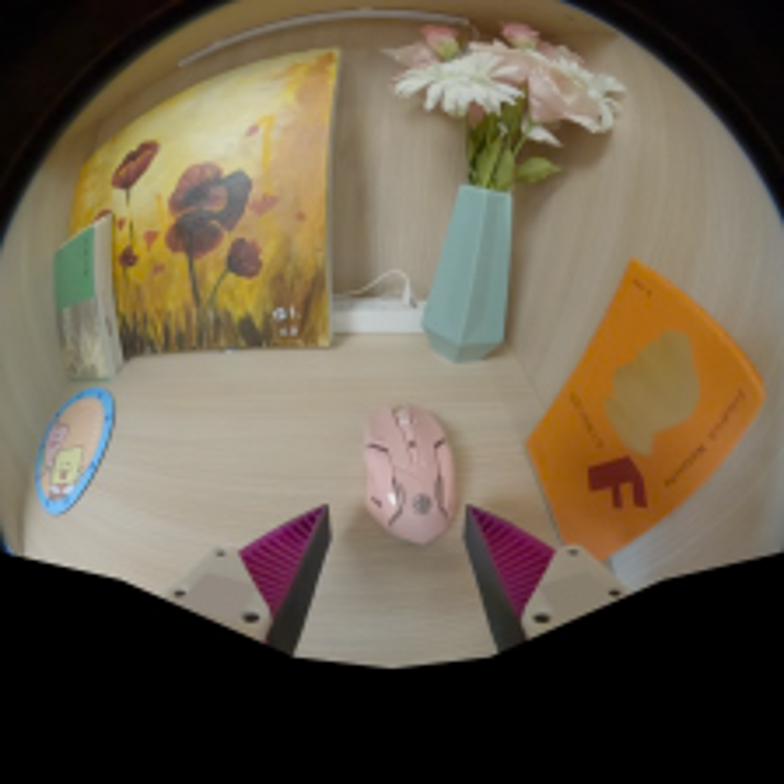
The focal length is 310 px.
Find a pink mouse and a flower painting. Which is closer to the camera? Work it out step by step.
Pink mouse: at (411, 460), depth ≈ 20.7 cm
Flower painting: at (215, 194), depth ≈ 24.1 cm
Depths: 20.7 < 24.1
Closer to the camera: pink mouse
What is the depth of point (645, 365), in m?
0.134
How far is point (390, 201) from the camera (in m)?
0.342
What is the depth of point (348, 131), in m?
0.271
